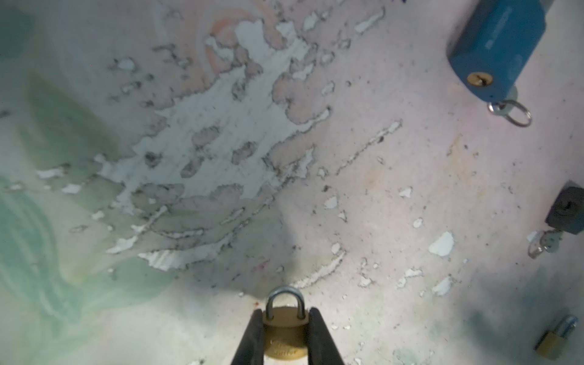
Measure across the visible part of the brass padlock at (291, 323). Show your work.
Real size: about 1.8 cm
Opposite edges: (263, 323), (307, 323)
Size in the image = 307 - 263 = 44 px
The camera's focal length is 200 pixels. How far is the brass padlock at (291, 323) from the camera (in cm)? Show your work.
Depth = focal length * real size / size in the image = 200 * 1.8 / 44 = 8.2 cm
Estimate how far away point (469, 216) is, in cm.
14.1
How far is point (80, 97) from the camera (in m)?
0.069
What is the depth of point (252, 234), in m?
0.100
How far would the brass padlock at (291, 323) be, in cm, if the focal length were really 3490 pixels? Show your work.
Depth = focal length * real size / size in the image = 3490 * 1.8 / 44 = 142.8 cm
